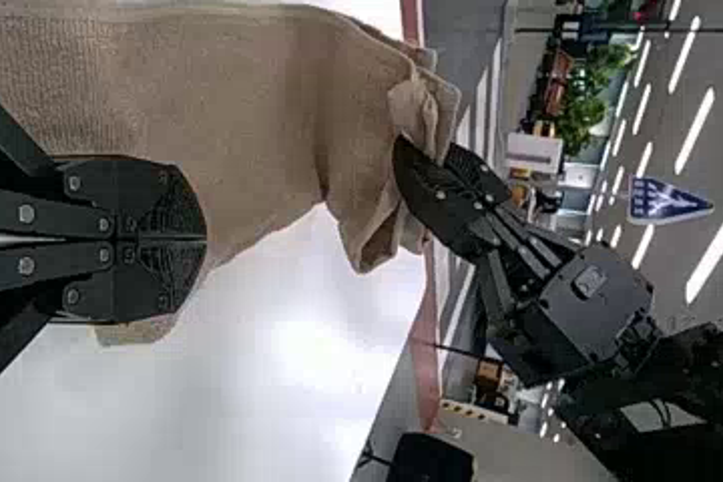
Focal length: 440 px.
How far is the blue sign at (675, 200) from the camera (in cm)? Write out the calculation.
Real span: about 48.4 cm
Edge pixels: (631, 200), (707, 200)
Span in pixels = 707 - 631 = 76 px
Depth = focal length * real span / span in pixels = 440 * 48.4 / 76 = 280.2 cm
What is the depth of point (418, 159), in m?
0.29
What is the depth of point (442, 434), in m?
6.43
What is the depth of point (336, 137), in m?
0.33
